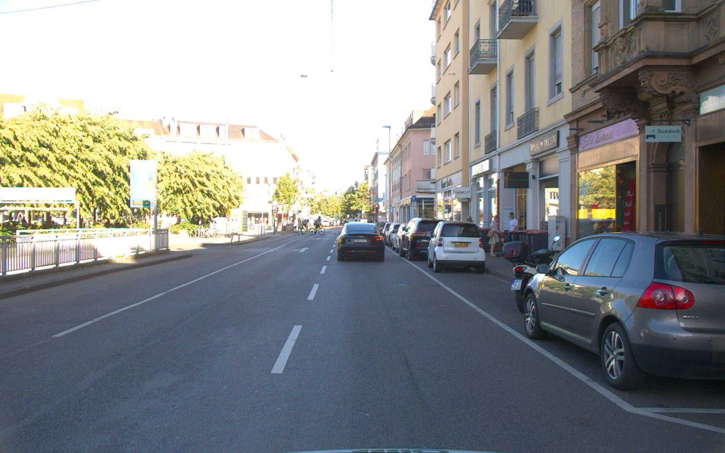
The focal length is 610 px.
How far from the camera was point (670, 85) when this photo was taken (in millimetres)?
12160

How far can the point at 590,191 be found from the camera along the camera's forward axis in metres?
18.5

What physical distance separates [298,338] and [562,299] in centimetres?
338

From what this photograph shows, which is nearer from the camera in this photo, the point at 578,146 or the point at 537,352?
the point at 537,352

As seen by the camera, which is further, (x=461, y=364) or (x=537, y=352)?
(x=537, y=352)

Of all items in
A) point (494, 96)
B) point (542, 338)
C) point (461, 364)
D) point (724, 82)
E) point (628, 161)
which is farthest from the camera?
point (494, 96)

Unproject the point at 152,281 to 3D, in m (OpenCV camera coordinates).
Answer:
(-5.60, 1.46, 15.83)

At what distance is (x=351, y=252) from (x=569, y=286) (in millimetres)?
16309

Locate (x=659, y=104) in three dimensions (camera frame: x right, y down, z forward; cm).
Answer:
(636, -247, 1332)

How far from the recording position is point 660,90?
39.7 feet

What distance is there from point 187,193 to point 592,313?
45751 mm

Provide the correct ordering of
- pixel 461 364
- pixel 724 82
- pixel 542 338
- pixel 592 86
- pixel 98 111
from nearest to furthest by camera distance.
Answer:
pixel 461 364, pixel 542 338, pixel 724 82, pixel 592 86, pixel 98 111

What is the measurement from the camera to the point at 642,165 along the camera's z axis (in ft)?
47.2

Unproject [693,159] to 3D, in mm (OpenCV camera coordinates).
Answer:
(6552, -1212, 12283)

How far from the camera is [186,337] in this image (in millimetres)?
7967

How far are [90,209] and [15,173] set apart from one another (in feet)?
38.0

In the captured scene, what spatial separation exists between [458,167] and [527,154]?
48.4 ft

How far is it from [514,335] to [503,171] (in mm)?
20180

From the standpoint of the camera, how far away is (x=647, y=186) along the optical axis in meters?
14.2

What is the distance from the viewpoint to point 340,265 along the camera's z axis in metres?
21.2

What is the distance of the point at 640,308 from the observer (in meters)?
5.66

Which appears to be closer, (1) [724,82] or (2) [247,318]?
(2) [247,318]

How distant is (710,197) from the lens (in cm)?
1202
